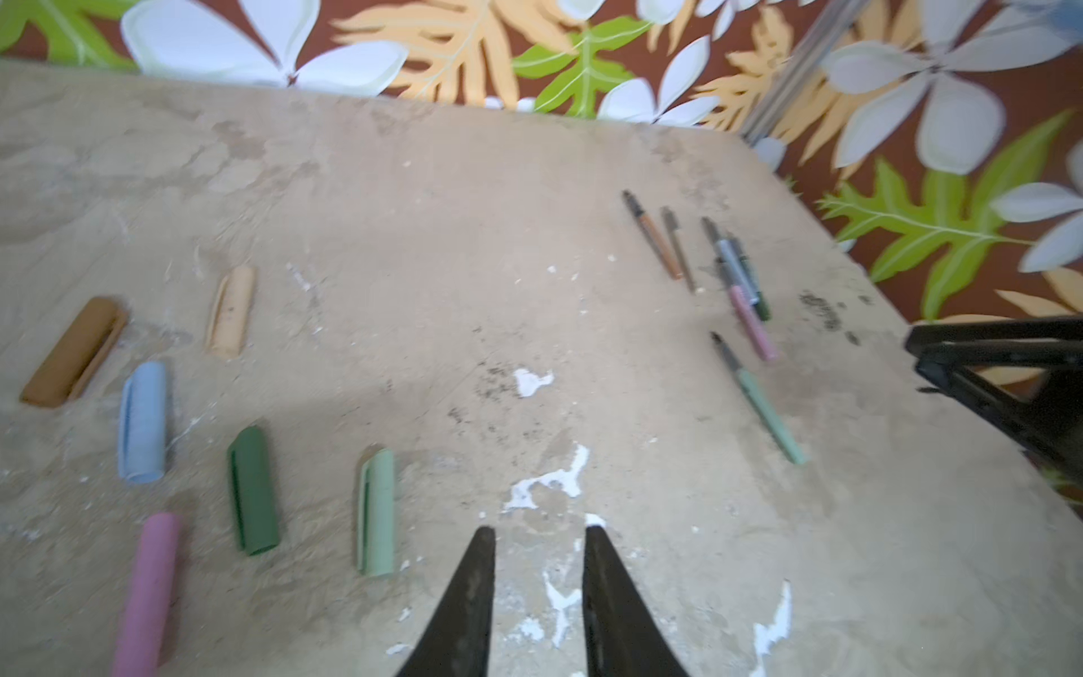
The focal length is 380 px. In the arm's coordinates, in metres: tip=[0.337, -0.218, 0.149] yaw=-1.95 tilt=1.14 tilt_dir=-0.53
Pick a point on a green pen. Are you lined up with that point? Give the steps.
Green pen: pixel (746, 379)
Going straight down, the gripper lands at: (458, 601)
Gap right in the image ≈ 0.238 m
Gap up in the image ≈ 0.158 m
Image right, in the arm's axes = (cos(yaw), sin(yaw)) = (cos(-1.95), sin(-1.95)) = (-0.370, -0.929)
Image up, in the arm's axes = (-sin(yaw), cos(yaw)) = (0.929, -0.370)
Move = gap right × image right + gap up × image up = 0.238 × (-0.370, -0.929) + 0.158 × (0.929, -0.370) = (0.059, -0.280) m
New position = tip + move = (0.337, -0.218) + (0.059, -0.280) = (0.396, -0.498) m
Distance to move = √(0.059² + (-0.280)²) = 0.286 m
Lined up (within 0.02 m)? 0.286 ≥ 0.02, so no
